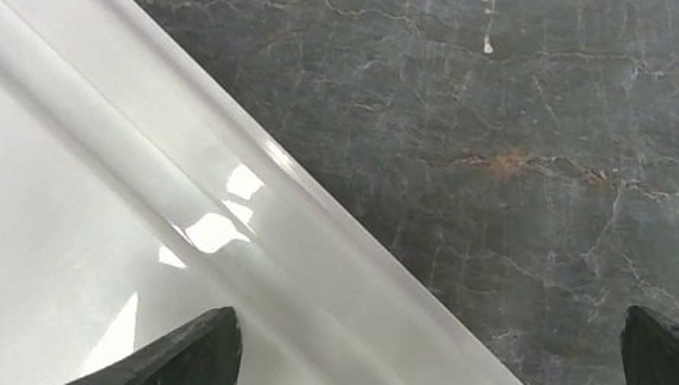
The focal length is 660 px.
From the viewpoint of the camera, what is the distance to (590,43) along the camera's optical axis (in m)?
0.324

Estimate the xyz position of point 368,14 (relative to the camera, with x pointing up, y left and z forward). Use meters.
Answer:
(0.083, -0.015, 0.320)

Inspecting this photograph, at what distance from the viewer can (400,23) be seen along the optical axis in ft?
1.050

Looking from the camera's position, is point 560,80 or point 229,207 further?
point 560,80

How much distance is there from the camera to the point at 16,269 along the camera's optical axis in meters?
0.178

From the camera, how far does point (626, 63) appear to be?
324 millimetres

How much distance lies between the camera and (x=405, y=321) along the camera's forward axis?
0.521 ft

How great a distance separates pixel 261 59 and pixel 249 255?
0.173m

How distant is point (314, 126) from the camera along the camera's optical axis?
315 millimetres

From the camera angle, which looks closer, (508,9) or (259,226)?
(259,226)

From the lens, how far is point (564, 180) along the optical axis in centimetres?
31.9

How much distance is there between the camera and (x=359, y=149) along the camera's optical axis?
0.315m

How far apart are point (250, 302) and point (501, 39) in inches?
8.42

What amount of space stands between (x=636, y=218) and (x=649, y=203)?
0.010 meters

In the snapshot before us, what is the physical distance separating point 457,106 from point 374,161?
4.8 centimetres

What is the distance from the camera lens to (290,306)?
0.526 feet

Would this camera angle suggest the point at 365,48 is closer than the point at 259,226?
No

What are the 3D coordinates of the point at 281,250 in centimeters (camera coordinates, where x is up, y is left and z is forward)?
(-1.4, 1.3, 15.8)

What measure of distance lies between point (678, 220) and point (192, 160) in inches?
10.30

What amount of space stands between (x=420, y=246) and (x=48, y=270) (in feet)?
0.580

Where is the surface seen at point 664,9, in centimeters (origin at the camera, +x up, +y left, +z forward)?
(9.4, -16.7, 32.7)
